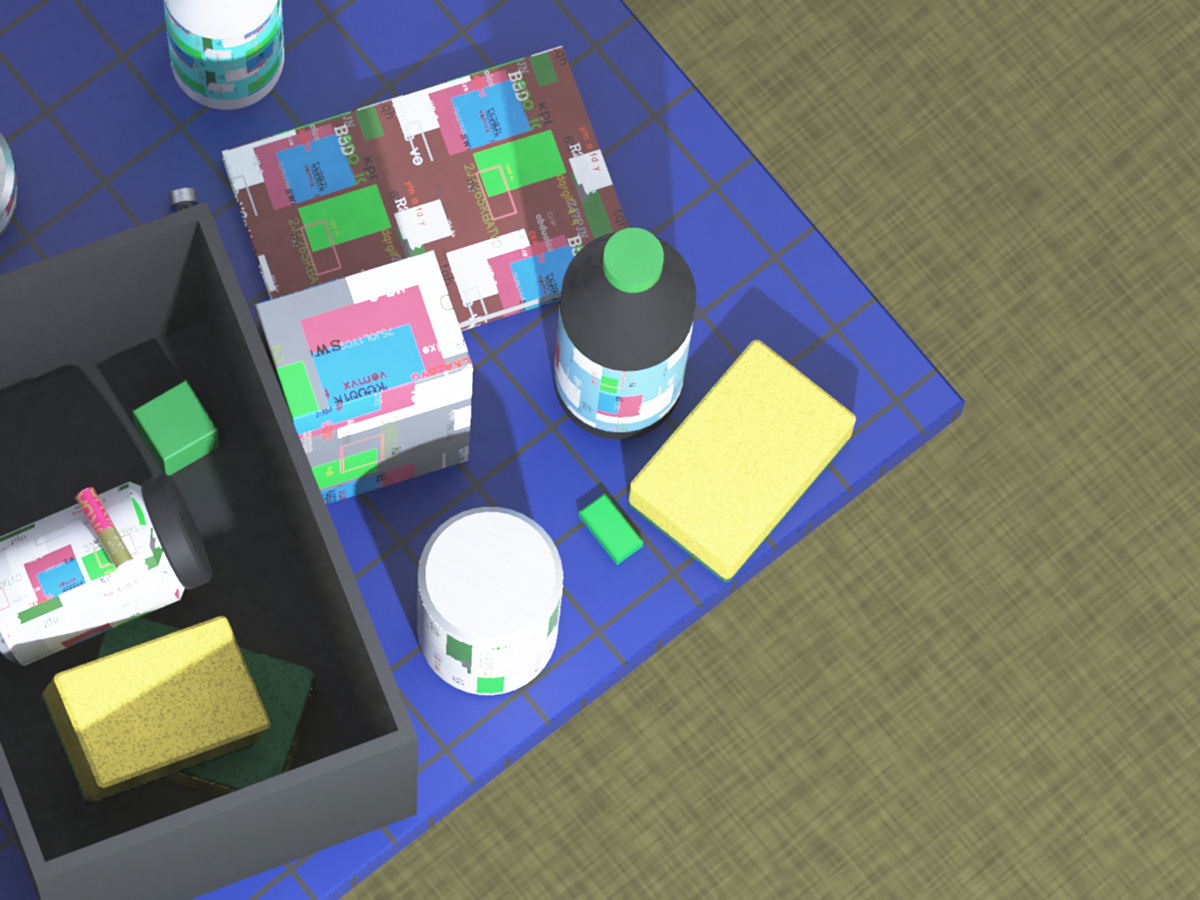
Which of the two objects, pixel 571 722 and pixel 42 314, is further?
pixel 571 722

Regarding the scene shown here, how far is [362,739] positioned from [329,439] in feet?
0.572

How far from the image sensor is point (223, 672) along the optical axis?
281.7cm

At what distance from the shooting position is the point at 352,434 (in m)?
2.818

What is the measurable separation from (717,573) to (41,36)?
474mm

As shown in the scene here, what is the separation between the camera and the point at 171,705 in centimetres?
280.3

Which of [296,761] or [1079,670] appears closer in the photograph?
[296,761]

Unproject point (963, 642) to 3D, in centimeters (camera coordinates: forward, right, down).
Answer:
(377.0, 24.9, 13.2)

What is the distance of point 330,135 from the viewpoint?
2.969 m

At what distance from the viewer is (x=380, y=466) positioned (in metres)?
2.891

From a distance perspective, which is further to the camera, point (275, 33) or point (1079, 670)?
point (1079, 670)

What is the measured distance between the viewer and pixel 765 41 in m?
3.890

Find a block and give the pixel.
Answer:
[176,428]

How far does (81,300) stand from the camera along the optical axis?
9.313 ft

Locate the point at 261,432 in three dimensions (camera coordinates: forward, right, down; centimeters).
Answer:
(287.8, -17.7, -0.9)

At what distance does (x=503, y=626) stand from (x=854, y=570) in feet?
3.316

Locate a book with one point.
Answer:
(438, 187)

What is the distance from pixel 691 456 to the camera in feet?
9.522

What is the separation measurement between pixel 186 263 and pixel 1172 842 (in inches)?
44.61
